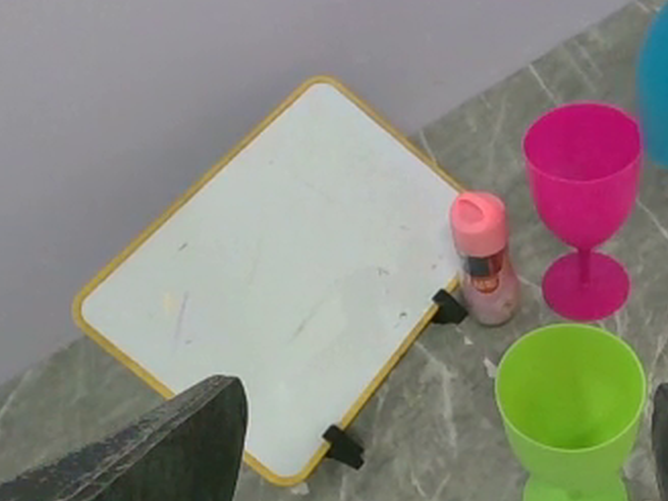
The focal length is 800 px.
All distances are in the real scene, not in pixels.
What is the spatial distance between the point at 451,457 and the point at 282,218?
23.2cm

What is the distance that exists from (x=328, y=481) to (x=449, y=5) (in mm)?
462

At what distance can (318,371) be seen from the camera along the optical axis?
2.039ft

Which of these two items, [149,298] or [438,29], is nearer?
[149,298]

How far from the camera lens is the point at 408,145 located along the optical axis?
2.338ft

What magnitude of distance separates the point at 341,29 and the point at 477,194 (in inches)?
9.39

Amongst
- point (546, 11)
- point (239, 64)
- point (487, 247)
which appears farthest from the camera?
point (546, 11)

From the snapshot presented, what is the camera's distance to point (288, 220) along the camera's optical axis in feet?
2.164

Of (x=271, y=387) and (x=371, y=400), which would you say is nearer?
(x=271, y=387)

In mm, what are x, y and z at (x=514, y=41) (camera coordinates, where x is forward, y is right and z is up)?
(850, 194, 223)

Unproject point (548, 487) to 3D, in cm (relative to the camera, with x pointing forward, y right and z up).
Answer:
(54.9, 15.4, -17.1)

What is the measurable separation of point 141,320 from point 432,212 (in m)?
0.255

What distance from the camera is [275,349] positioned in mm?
620

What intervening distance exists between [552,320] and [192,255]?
11.62 inches

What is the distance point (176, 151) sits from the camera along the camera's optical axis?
28.40 inches

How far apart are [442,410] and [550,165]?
20.9 cm

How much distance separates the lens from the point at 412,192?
2.284ft

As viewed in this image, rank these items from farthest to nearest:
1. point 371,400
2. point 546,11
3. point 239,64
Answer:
point 546,11, point 239,64, point 371,400

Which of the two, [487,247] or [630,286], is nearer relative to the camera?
[487,247]

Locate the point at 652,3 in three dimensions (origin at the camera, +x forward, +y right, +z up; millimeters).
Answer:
(895, 368, 287)

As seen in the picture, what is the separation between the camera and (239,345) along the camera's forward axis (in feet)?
2.020

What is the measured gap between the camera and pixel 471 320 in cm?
67.2

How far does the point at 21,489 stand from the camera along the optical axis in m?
0.098
